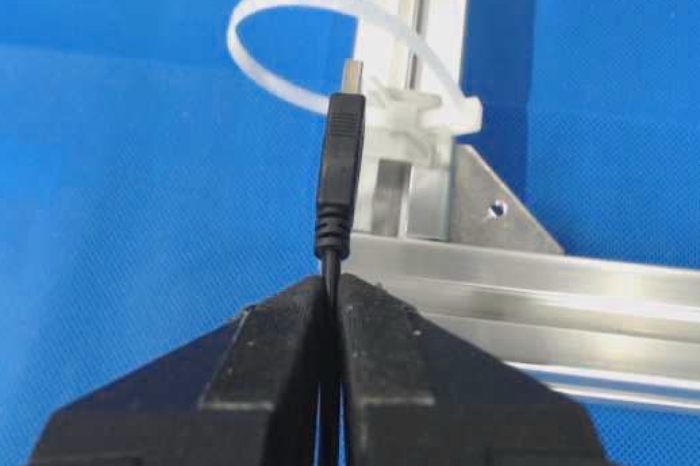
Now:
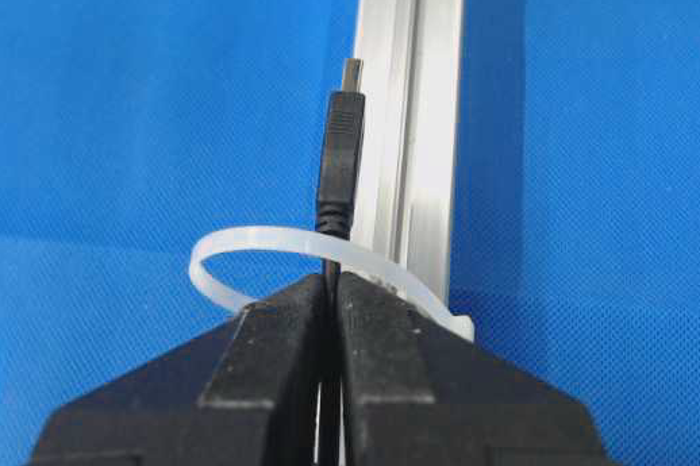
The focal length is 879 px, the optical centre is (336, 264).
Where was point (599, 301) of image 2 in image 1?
[602, 113]
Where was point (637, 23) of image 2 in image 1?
out of view
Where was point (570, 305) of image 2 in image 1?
[576, 116]
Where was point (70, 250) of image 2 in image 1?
[116, 64]
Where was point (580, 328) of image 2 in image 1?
[584, 137]
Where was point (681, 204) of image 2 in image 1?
[685, 28]
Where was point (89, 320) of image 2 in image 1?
[134, 125]
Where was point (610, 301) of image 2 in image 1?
[612, 113]
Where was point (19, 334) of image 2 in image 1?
[71, 135]
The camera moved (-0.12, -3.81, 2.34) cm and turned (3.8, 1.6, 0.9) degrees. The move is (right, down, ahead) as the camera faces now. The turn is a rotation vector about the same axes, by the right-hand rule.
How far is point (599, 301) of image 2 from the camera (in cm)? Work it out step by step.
Same point in image 1: (602, 113)
Lens distortion: small
With the camera's turn undone = (602, 113) rotated by (-3.8, -1.6, -0.9) degrees = (571, 170)
Parallax in y = 170 - 301 = -131 px
Pixels from centre = 170 - 264 = -94 px
Depth = (focal length × move down - pixels from centre × move ahead) / parallax = (879 × (-3.81) - (-94) × 2.34) / (-131) = (-3348.99 - (-219.96)) / (-131) = -3129.03 / (-131) = 23.9 cm
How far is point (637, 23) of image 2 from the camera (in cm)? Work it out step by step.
Same point in image 1: out of view, so can't triangulate
Estimated depth ≈ 27.7 cm
